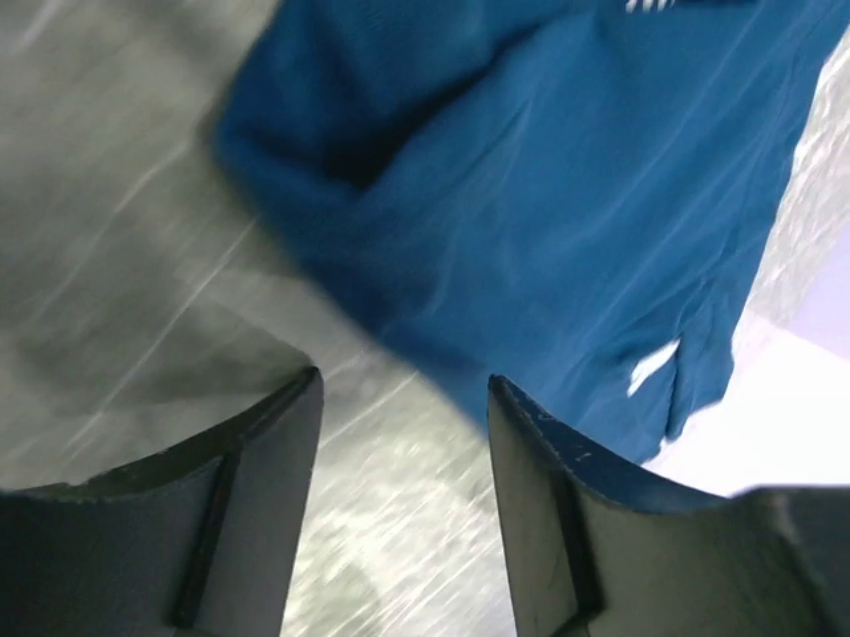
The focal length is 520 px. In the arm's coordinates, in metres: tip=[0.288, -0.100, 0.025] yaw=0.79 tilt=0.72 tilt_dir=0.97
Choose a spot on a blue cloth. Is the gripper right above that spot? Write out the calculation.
Blue cloth: pixel (529, 189)
Where the gripper would land: (365, 348)
Error right in the image ≈ 0.054 m
Error up in the image ≈ 0.039 m
Image right, in the arm's axes = (cos(yaw), sin(yaw)) = (cos(0.79), sin(0.79)) = (0.704, 0.710)
Image up, in the arm's axes = (-sin(yaw), cos(yaw)) = (-0.710, 0.704)
Move = error right · image right + error up · image up = 0.054 · (0.704, 0.710) + 0.039 · (-0.710, 0.704) = (0.010, 0.066) m
Goal = tip + move = (0.288, -0.100) + (0.010, 0.066) = (0.298, -0.034) m
Distance to move = √(0.010² + 0.066²) = 0.067 m
Lined up (within 0.02 m)? 0.067 ≥ 0.02, so no
